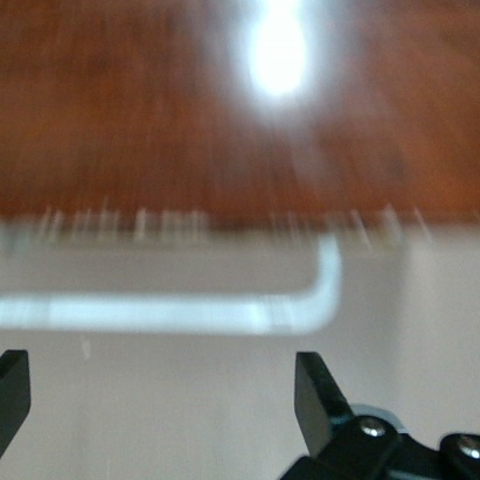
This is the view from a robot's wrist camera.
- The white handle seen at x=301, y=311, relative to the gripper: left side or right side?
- Easy: right.
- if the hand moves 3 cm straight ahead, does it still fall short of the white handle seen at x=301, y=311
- nope
